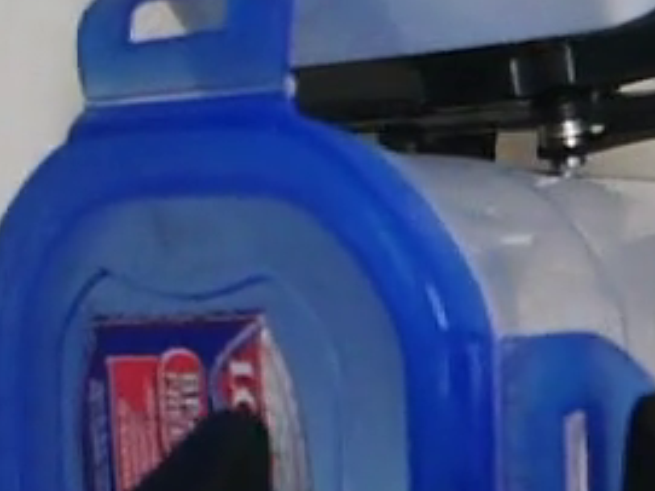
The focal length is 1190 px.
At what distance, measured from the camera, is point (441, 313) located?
111 millimetres

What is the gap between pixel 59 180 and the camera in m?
0.134

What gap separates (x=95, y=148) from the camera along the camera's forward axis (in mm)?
132

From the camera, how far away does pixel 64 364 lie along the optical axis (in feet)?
0.443

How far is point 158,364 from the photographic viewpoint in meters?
0.128

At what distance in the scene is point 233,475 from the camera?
10.0 cm

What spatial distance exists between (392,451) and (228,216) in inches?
1.15

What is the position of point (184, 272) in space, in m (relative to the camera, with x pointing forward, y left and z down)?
(0.126, 0.015, 0.003)

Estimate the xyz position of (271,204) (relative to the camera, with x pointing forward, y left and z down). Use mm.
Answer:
(120, 6, -4)

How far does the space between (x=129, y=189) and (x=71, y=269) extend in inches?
0.47

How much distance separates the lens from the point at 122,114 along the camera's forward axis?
13.3 centimetres

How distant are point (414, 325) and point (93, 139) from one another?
0.146ft

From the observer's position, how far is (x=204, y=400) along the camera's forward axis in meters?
0.125

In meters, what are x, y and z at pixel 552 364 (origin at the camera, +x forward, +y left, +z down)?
(0.119, -0.023, 0.012)

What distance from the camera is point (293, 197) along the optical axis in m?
0.118

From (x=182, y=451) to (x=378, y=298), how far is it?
0.023 m

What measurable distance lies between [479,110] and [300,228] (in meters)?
0.077

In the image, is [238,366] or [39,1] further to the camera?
[39,1]
